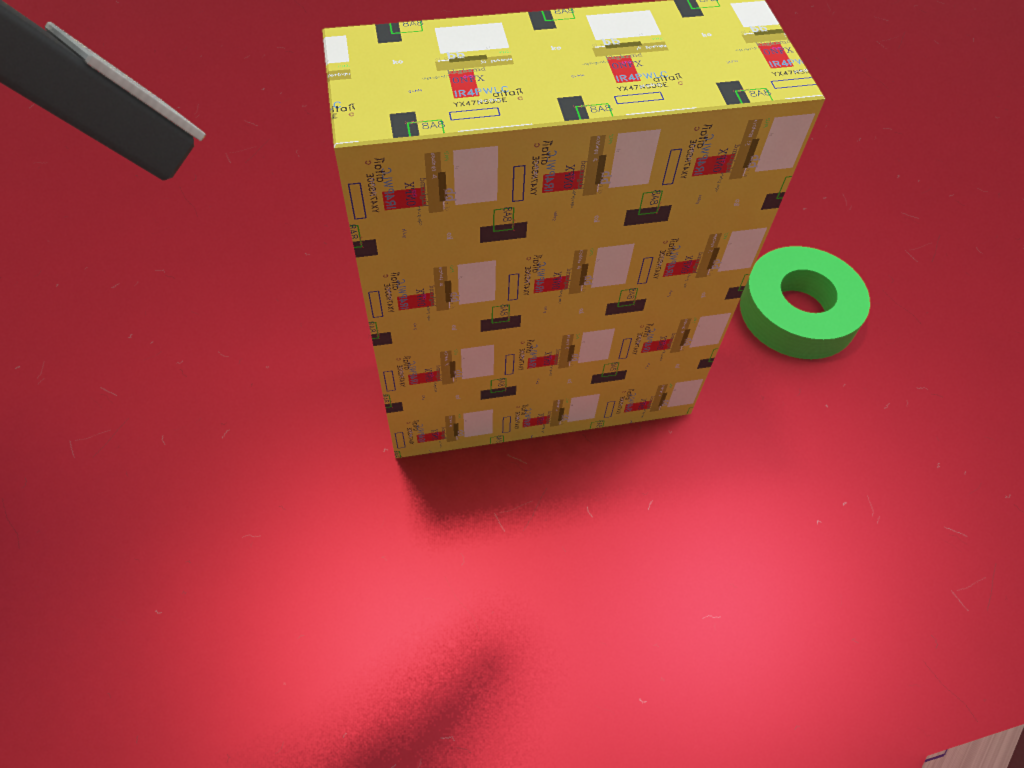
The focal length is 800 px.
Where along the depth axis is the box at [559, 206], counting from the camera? The range from the camera to the box at [559, 206] is 0.277 m.
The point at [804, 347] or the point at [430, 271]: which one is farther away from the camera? Of the point at [804, 347] and the point at [430, 271], the camera is farther from the point at [804, 347].
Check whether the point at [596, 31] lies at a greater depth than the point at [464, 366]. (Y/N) N.
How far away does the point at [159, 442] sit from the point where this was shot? From the viewpoint of this photo, the point at [159, 442] is 0.407 m away.
